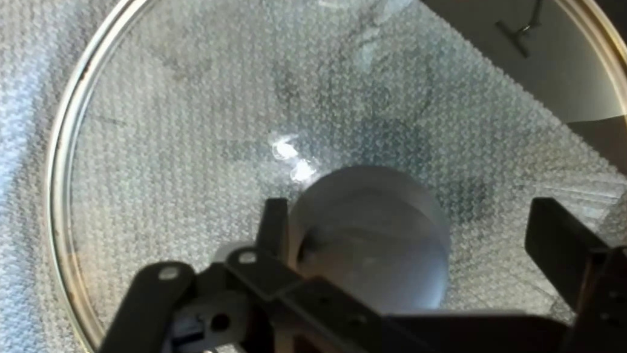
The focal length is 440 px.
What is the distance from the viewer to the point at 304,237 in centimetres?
15.4

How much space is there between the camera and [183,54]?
187 millimetres

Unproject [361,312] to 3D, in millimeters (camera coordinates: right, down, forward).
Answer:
(9, 27, 88)

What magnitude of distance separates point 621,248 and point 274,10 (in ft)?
0.487

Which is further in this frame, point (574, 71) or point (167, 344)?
point (574, 71)

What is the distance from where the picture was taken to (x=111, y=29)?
18.4cm

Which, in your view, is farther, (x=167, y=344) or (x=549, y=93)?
(x=549, y=93)

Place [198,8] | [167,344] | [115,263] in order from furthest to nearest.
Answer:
[115,263]
[198,8]
[167,344]

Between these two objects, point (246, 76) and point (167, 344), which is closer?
point (167, 344)

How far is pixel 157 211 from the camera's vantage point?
0.653ft

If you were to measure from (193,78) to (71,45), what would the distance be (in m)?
0.050

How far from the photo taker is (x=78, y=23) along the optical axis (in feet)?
0.600

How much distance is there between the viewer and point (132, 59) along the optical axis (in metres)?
0.187

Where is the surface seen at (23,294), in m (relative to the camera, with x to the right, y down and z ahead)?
(-0.131, 0.054, 0.206)

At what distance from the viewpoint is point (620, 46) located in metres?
0.179

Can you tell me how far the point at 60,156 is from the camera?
0.633 feet

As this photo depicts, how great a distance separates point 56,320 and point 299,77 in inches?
6.23

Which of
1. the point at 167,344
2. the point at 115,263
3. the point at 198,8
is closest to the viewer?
the point at 167,344

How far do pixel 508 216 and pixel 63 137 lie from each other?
7.76 inches

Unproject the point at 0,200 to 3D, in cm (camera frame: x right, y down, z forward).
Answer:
(-13.6, 1.0, 19.7)

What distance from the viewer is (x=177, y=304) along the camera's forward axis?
0.321ft

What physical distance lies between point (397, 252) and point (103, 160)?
13.2 centimetres

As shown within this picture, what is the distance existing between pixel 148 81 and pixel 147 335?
129mm
